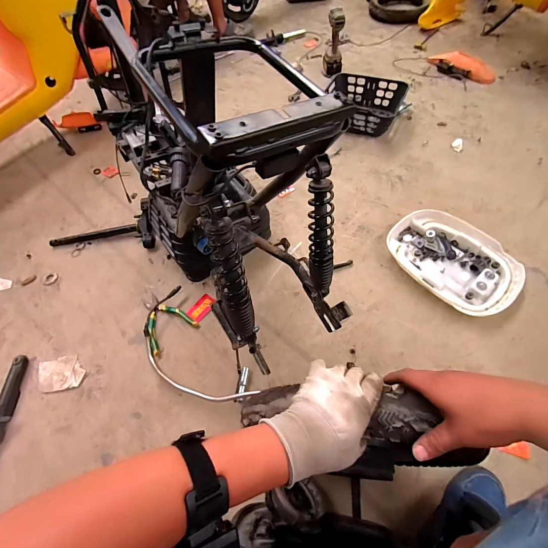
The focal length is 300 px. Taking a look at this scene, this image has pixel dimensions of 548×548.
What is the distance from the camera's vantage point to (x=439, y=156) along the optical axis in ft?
4.053

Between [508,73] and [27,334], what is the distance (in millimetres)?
2468

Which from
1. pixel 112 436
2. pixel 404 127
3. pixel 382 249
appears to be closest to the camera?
pixel 112 436

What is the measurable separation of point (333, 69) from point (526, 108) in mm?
962

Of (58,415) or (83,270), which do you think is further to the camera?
(83,270)

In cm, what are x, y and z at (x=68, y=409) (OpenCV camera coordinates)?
(-53.7, 35.5, 78.8)

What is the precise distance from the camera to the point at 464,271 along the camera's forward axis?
92.6cm

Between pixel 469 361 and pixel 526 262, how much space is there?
45.4 centimetres

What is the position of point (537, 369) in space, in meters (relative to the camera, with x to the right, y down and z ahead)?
(0.748, 0.269, 0.842)

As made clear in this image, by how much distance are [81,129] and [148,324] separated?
1.289 meters

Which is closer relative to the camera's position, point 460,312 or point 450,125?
point 460,312

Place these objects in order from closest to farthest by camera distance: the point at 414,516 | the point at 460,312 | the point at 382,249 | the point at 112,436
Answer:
the point at 414,516 → the point at 112,436 → the point at 460,312 → the point at 382,249

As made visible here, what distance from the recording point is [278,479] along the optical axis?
0.906 feet

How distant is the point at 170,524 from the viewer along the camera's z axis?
0.734ft

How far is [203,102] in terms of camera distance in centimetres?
54.1

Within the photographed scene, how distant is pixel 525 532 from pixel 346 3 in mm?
2923

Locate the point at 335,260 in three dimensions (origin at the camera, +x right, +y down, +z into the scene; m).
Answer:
(0.204, -0.045, 0.988)

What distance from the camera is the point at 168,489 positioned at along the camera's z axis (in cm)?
23.1

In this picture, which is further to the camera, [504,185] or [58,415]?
[504,185]

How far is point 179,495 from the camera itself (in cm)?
23.4

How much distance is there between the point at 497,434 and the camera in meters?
0.282

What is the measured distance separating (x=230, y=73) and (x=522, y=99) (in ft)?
5.047

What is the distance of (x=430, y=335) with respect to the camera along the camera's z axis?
83.3 centimetres
